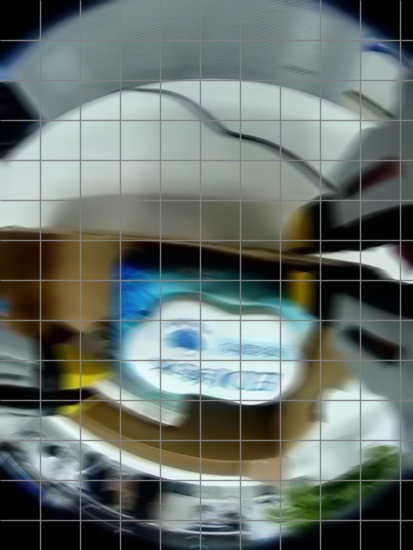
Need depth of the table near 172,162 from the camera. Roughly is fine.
~131 mm
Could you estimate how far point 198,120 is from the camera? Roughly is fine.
~122 mm
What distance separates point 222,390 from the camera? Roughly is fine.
~92 mm
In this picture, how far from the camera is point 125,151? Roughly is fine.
~133 mm
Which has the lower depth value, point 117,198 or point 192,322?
point 192,322
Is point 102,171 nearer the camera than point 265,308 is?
no
